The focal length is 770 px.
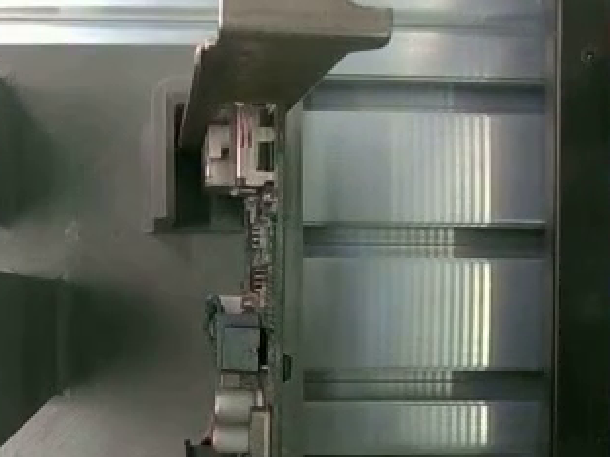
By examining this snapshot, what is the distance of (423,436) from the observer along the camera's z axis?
0.214 m

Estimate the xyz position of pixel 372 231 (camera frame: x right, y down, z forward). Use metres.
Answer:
(0.018, 0.001, 0.217)

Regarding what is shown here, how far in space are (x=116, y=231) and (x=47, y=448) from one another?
0.060m

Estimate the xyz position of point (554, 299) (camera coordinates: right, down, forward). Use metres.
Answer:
(0.063, 0.019, 0.208)

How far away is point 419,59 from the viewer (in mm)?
223

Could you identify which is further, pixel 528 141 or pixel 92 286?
pixel 528 141

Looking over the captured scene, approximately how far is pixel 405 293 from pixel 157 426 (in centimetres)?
7.7

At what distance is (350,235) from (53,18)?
0.100 meters

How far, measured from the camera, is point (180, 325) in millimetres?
200

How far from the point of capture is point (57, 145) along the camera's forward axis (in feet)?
0.649

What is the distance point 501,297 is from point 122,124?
113mm

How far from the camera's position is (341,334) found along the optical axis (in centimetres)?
21.3

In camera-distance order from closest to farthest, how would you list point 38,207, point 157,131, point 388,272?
1. point 157,131
2. point 38,207
3. point 388,272

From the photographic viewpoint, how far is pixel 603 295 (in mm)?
208

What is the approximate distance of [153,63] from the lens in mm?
205

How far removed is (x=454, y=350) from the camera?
0.714 feet

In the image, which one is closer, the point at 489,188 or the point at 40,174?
the point at 40,174

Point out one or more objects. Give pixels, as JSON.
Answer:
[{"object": "gpu", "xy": [259, 247]}]
